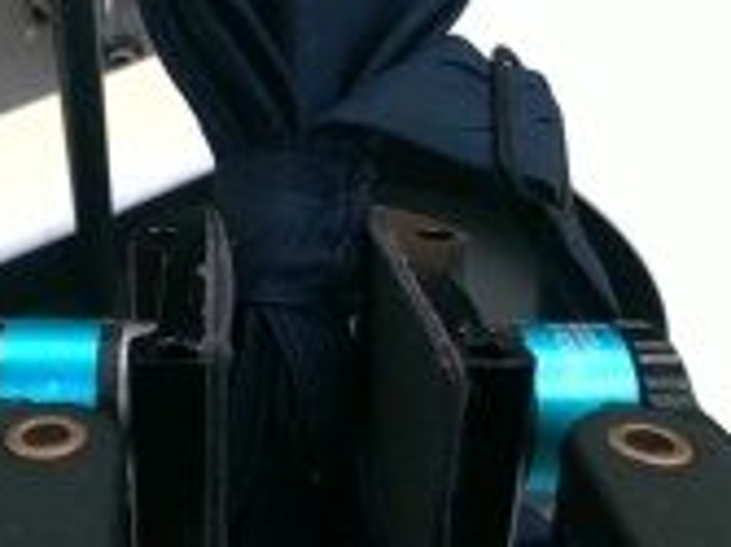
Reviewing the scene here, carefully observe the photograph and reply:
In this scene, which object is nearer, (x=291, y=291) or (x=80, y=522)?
(x=80, y=522)

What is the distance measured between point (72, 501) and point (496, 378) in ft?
0.11

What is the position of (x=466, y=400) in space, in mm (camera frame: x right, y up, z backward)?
(7, -9, -73)

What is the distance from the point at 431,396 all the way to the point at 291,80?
0.03 m

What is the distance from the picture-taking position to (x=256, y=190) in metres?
0.09

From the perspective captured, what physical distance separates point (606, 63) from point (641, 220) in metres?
0.11

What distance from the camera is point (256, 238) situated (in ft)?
0.30

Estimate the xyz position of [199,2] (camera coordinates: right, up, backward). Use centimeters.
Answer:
(-1.5, 2.4, -8.1)

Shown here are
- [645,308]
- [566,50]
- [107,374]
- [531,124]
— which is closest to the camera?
[107,374]

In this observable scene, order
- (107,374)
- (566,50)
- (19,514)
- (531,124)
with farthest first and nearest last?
(566,50)
(531,124)
(107,374)
(19,514)

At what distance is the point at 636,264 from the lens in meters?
0.32

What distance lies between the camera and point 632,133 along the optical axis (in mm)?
417

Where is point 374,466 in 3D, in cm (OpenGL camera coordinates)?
(0.0, -1.8, -8.9)

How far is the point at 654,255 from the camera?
0.36m

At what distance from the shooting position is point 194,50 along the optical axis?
0.09 m

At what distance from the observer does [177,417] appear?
0.237 feet

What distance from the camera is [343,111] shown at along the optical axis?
0.09m

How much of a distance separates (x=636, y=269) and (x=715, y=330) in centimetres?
4.5

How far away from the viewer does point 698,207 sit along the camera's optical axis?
0.39 metres

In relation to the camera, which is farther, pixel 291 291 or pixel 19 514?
pixel 291 291

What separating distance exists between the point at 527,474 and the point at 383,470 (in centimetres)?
1.3
